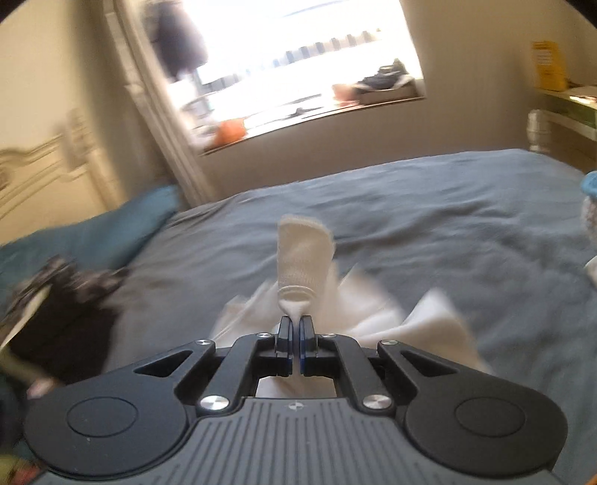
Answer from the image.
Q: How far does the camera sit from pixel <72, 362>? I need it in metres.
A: 0.399 m
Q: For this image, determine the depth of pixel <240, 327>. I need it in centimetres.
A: 40.0 cm
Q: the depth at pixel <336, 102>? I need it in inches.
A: 67.4 in
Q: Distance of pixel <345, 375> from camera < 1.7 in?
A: No
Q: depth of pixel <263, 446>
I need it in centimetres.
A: 4.6 cm
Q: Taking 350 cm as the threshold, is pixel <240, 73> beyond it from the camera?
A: No
